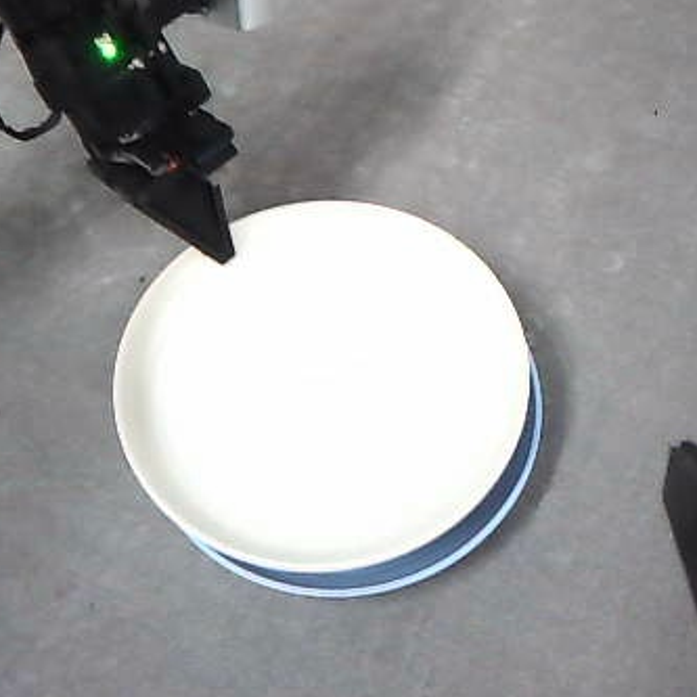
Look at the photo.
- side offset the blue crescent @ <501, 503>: right: 85 millimetres
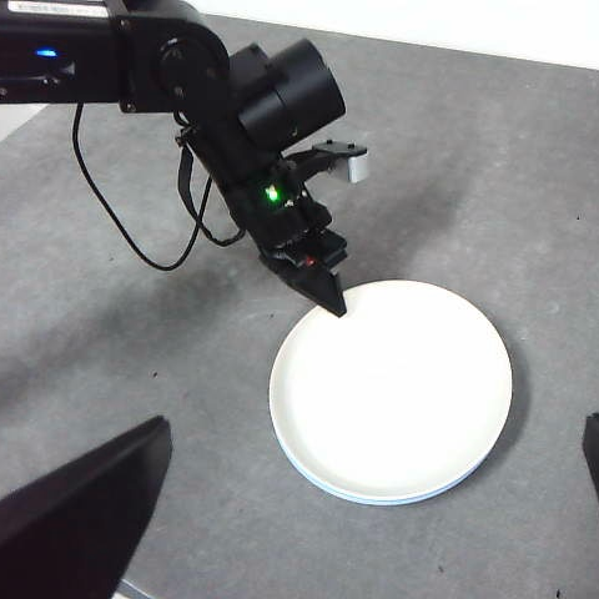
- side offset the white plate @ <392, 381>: right: 14 millimetres
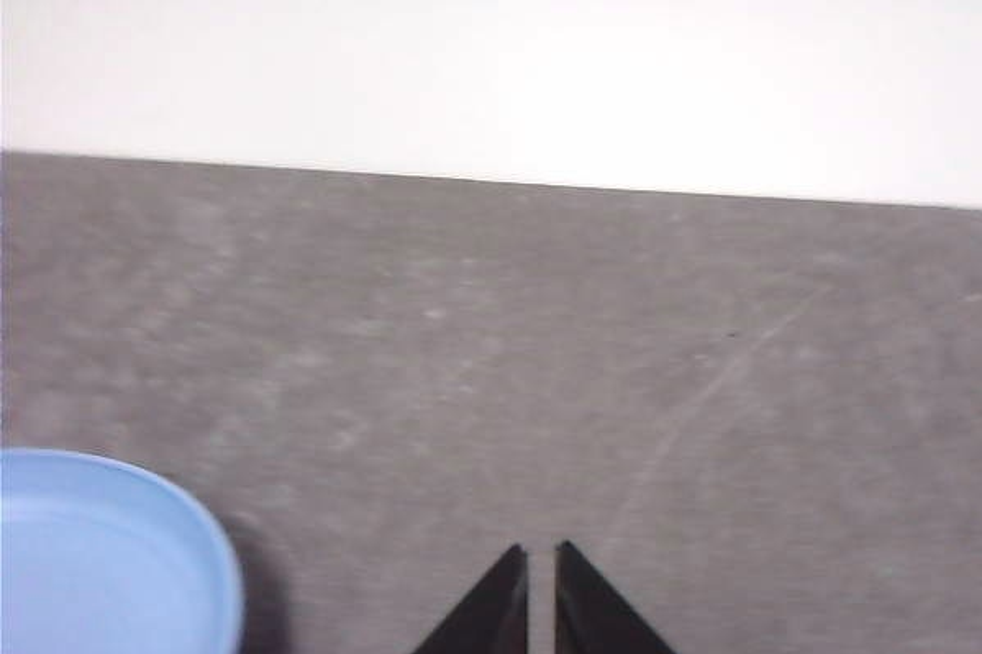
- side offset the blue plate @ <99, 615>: left: 152 millimetres
